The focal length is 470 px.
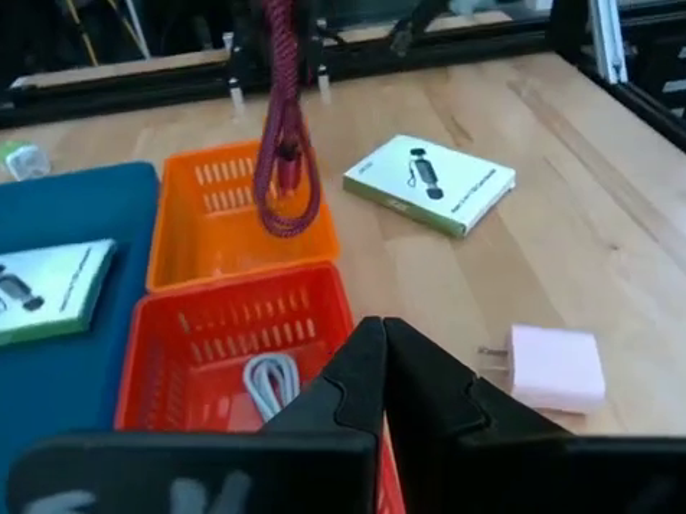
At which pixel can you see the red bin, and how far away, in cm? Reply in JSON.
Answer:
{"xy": [224, 340], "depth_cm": 27.8}

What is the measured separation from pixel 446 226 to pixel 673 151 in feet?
0.771

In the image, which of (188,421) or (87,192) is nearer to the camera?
(188,421)

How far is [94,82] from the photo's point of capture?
595mm

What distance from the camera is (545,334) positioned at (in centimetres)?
25.0

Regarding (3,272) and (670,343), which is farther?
(3,272)

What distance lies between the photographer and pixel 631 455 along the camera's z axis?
34mm

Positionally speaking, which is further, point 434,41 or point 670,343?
point 434,41

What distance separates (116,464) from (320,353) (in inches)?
9.85

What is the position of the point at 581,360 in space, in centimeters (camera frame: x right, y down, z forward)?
(12.1, 5.3, 23.7)

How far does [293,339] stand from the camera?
28.7 centimetres

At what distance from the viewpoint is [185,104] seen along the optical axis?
57.1cm

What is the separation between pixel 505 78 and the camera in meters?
0.546

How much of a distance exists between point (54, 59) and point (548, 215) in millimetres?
2394

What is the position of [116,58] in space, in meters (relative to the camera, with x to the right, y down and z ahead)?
(-1.154, -1.010, 2.343)

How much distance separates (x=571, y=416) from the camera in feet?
0.793

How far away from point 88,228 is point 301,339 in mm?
203

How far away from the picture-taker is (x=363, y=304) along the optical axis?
310mm

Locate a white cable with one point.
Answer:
(271, 385)
